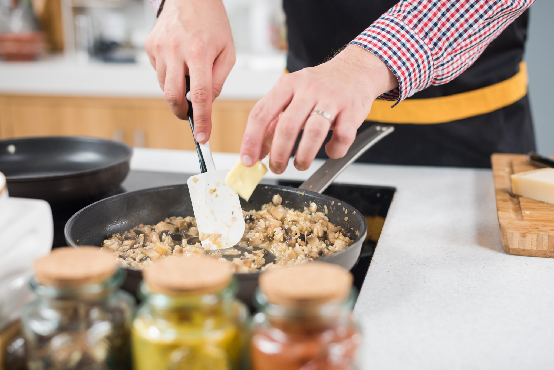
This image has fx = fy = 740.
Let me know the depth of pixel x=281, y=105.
Around 73.1 centimetres.
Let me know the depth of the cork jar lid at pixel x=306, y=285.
Around 51.9 centimetres.
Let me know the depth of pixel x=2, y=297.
Around 56.5 centimetres.
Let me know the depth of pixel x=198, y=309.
Around 52.3 centimetres.
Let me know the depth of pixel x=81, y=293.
Around 52.8 centimetres.
